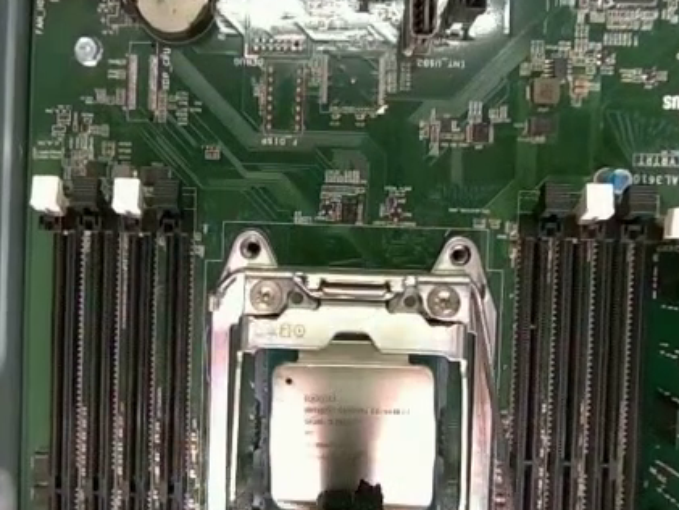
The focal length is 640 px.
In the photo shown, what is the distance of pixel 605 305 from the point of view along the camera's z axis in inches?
6.72

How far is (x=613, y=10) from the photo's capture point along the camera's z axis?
0.173 meters

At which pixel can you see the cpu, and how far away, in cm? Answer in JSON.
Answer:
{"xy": [350, 428], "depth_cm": 16.6}

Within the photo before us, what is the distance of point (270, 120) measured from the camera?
171 mm

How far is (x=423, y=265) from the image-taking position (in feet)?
0.568

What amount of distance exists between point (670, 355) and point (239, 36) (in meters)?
0.136

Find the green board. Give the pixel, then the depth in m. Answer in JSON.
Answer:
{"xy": [320, 91], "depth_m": 0.171}

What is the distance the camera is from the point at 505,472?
174mm

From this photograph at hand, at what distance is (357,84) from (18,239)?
10.0 cm

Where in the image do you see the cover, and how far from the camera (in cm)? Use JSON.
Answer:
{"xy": [350, 313], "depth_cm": 16.7}

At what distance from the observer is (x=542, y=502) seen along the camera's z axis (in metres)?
0.174

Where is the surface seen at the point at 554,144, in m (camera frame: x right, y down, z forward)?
(0.057, -0.030, 0.173)

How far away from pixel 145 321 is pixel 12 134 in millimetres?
61

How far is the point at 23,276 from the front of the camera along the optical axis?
16.8 centimetres

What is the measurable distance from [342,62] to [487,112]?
41 mm

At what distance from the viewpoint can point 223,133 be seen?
0.171 meters

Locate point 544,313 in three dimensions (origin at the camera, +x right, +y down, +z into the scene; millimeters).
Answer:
(54, 15, 172)
